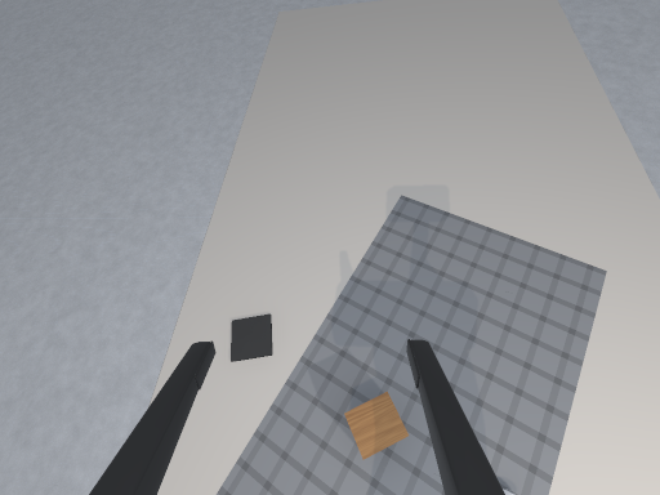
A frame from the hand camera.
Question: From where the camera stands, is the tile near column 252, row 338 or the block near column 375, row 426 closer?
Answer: the block

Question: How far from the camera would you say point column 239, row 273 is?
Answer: roughly 0.449 m

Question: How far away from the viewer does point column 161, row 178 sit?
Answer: roughly 1.873 m

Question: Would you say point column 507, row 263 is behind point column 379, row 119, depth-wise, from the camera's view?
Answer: nope

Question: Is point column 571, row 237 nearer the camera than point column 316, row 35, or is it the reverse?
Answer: point column 571, row 237

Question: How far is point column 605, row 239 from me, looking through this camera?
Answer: roughly 0.403 m

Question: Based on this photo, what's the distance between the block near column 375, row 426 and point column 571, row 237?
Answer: roughly 0.342 m

